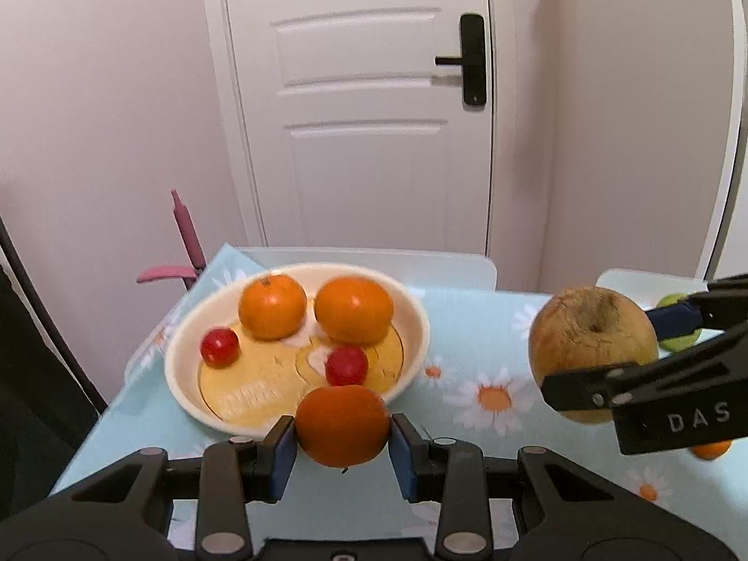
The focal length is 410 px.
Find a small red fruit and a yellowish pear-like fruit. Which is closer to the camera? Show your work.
Small red fruit: pixel (347, 362), depth ≈ 28.0 cm
Yellowish pear-like fruit: pixel (589, 326), depth ≈ 16.8 cm
Comparison: 16.8 < 28.0
Closer: yellowish pear-like fruit
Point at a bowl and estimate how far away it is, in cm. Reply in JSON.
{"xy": [213, 312], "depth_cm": 35.2}
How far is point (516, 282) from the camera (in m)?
1.31
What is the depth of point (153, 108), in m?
0.84
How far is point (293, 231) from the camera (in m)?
1.38
